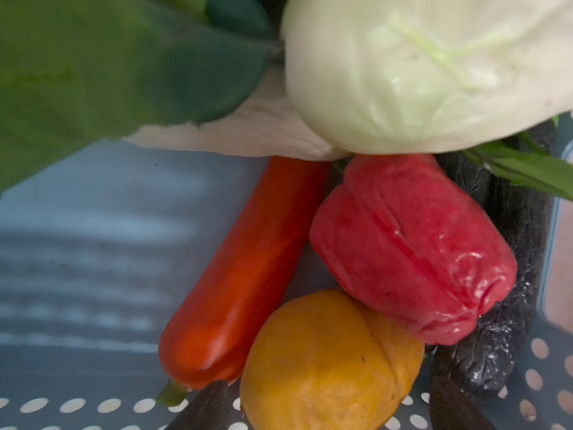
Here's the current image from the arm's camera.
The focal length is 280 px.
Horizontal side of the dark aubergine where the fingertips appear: left
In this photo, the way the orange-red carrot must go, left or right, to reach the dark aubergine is right.
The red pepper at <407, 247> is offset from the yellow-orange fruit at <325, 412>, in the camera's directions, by 2.7 centimetres right, 5.2 centimetres up and 0.1 centimetres back.
